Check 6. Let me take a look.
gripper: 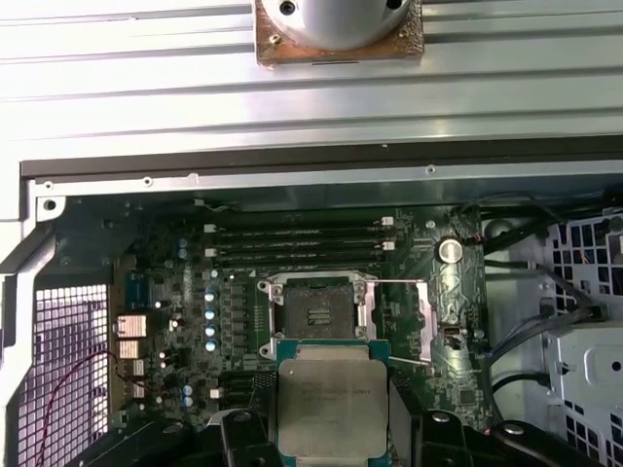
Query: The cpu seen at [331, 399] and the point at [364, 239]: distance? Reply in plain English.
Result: approx 0.191 meters
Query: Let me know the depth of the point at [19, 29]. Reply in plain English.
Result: Roughly 0.366 meters from the viewpoint.
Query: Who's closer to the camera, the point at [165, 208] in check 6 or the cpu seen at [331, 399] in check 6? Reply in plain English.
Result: Closer: the cpu seen at [331, 399] in check 6
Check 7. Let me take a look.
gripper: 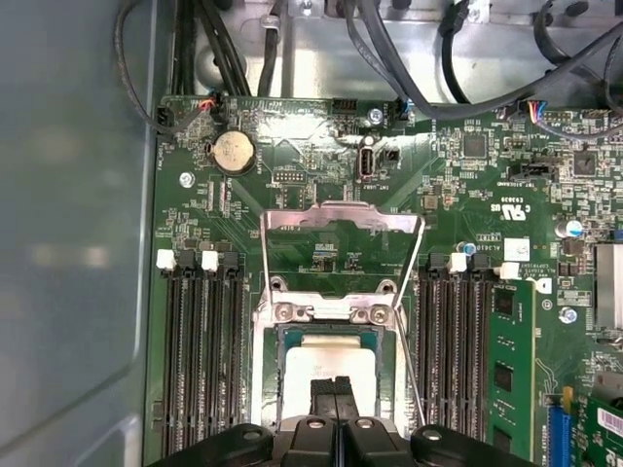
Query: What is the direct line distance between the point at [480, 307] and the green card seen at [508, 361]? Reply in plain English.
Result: 0.027 meters or so.
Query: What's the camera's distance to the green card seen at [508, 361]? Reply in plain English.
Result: Estimated at 0.173 meters.
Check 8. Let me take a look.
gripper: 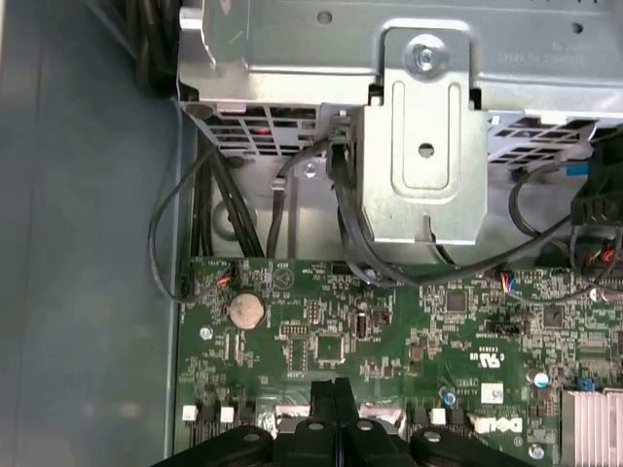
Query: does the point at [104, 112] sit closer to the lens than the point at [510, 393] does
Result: yes
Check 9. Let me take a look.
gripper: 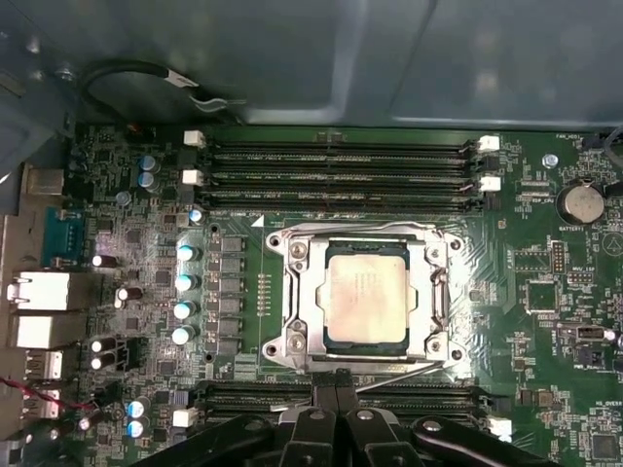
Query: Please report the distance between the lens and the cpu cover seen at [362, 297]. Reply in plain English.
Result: 0.191 meters or so.
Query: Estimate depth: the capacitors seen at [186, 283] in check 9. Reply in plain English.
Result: I'd say 0.192 meters.
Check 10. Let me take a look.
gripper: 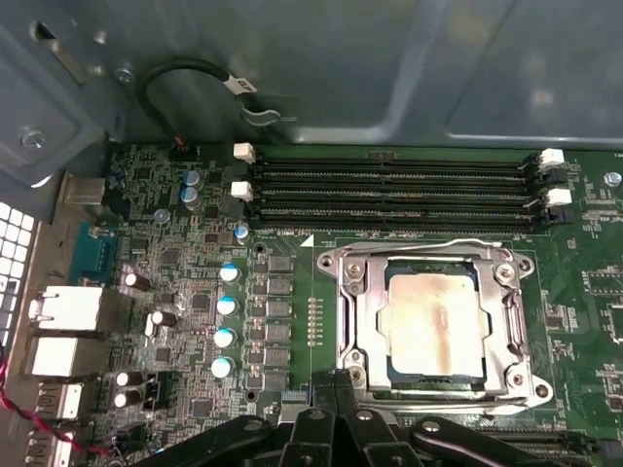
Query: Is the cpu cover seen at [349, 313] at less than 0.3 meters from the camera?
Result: yes
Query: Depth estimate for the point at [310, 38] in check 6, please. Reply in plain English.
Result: Estimated at 0.345 meters.
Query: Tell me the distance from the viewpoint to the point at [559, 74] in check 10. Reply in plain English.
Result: The point at [559, 74] in check 10 sits about 0.151 meters away.
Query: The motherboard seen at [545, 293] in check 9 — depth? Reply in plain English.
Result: The depth is 0.199 meters.
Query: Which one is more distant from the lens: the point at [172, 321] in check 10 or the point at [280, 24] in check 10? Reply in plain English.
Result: The point at [172, 321] in check 10 is further.
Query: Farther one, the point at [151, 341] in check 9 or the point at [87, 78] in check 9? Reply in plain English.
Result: The point at [151, 341] in check 9, I'd say.
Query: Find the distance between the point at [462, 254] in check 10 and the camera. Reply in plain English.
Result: I'd say 0.182 meters.
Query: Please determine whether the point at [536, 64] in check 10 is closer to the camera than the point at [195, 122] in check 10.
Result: yes
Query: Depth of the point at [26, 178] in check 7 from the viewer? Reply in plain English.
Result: It's 0.106 meters away.
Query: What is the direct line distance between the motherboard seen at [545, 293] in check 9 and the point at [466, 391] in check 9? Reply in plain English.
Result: roughly 0.066 meters
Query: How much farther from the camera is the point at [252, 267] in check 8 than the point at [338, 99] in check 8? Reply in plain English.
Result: Just about 0.077 meters.
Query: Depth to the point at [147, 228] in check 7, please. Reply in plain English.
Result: The depth is 0.190 meters.
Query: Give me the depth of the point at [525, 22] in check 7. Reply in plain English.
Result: Estimated at 0.216 meters.
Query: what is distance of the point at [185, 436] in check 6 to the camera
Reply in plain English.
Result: It's roughly 0.096 meters from the lens.
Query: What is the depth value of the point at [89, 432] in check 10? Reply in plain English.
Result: I'd say 0.159 meters.
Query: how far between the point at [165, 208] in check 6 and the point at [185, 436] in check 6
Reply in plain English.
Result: About 0.232 meters.
